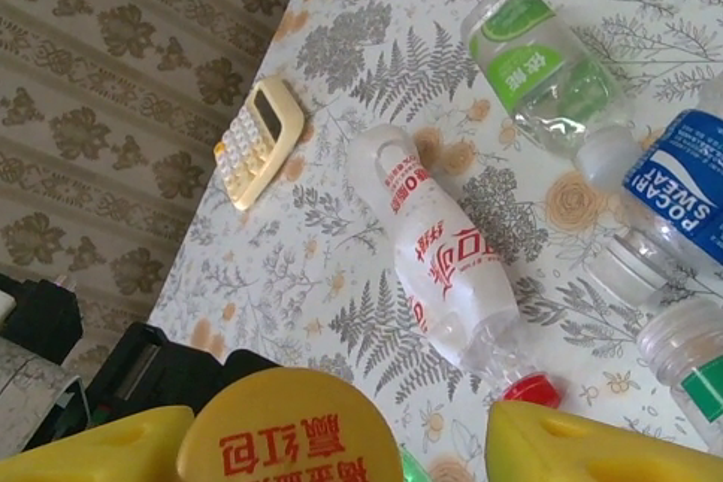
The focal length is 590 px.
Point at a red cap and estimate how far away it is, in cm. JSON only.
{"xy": [532, 388], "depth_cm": 30.7}
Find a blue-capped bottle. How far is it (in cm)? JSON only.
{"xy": [714, 188], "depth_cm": 24.0}
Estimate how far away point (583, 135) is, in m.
0.332
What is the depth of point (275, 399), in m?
0.077
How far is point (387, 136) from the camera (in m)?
0.424
